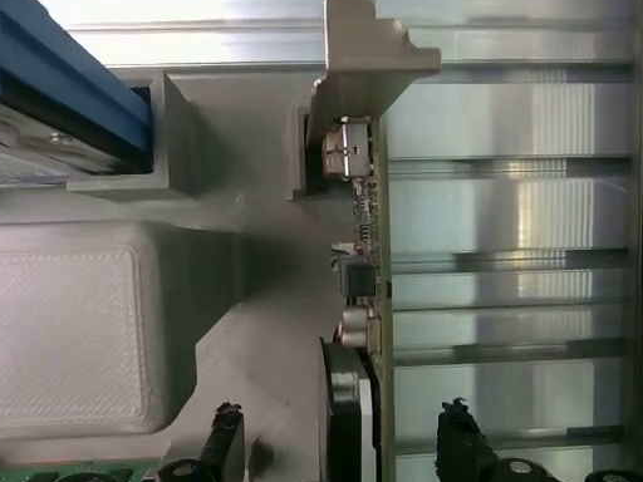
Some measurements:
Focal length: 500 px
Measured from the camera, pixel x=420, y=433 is 212 mm away.
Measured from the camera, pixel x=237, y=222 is 202 mm away.
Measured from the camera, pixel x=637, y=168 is 200 mm away.
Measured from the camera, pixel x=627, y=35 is 212 mm away.
